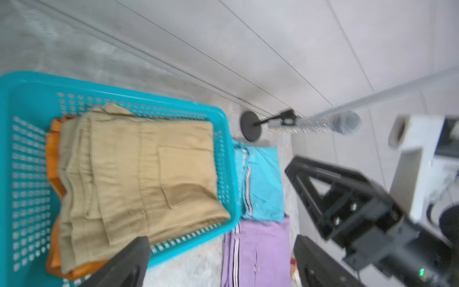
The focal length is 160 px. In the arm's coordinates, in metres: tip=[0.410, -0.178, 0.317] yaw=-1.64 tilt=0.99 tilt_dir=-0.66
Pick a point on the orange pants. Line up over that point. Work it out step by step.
Orange pants: pixel (52, 149)
Spot straight below the gripper: (139, 213)
Offset right in the image ≈ -0.117 m
Offset up in the image ≈ 0.086 m
Image right, in the arm's axes = (cos(yaw), sin(yaw)) = (cos(-1.64), sin(-1.64)) = (-0.069, -0.998)
Image up, in the arm's axes = (-sin(yaw), cos(yaw)) = (0.998, -0.069)
Move = offset right * image right + offset up * image up = -0.117 * (-0.069, -0.998) + 0.086 * (0.998, -0.069) = (0.094, 0.111) m
Target = tip + move = (0.410, -0.178) + (0.094, 0.111) = (0.504, -0.067) m
Length of the move = sqrt(0.094^2 + 0.111^2) = 0.145 m
Lined up already (within 0.02 m)? 0.145 >= 0.02, so no
